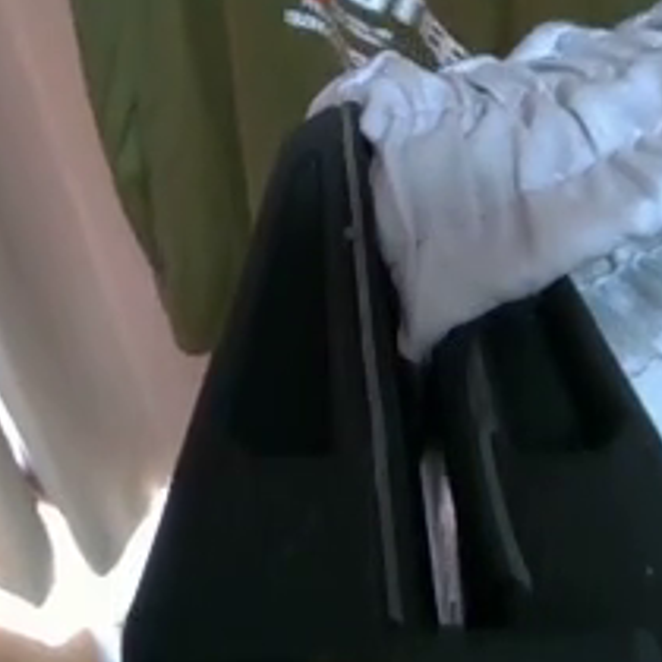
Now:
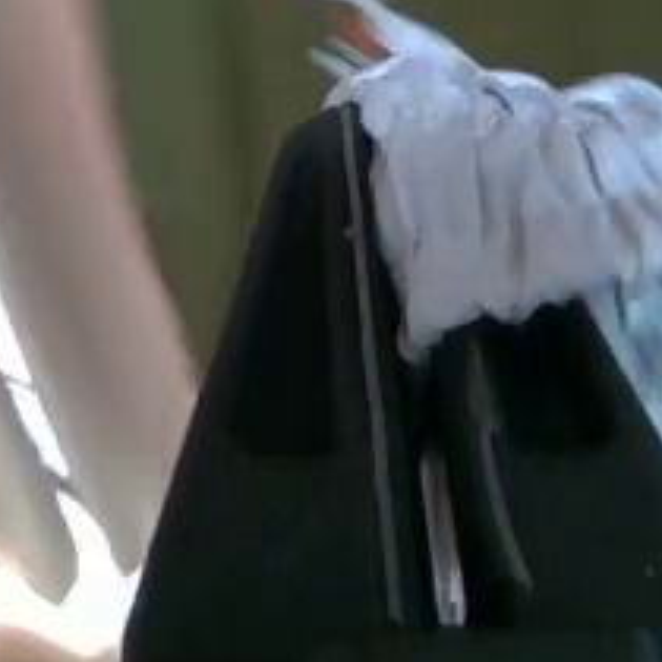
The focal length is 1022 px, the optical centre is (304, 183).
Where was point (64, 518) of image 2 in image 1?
[41, 518]
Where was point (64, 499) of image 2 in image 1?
[40, 499]
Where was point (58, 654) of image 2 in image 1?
[35, 652]
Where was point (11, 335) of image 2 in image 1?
out of view
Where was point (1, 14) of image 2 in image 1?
out of view
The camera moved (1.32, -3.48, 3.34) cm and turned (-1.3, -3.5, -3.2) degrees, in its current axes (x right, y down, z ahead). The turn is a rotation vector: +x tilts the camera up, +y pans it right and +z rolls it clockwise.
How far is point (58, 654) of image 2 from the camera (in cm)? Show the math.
Match in image 1: (35, 652)
Lens distortion: too large to triangulate
Depth by eye ~ 97.0 cm
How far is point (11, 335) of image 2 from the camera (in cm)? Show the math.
Match in image 1: out of view, so can't triangulate
Depth by eye ~ 80.7 cm
